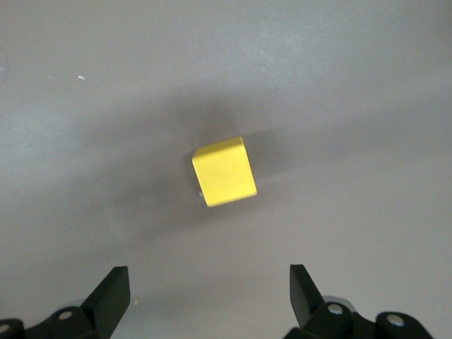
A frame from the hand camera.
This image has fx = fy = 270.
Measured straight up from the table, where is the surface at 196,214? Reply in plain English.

Relative to the table, the height of the surface at 196,214 is 0.0 centimetres.

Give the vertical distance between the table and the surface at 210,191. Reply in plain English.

The surface at 210,191 is 4.4 centimetres above the table.

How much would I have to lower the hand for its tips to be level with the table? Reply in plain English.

The tool tip's height over the table is 15.1 centimetres.

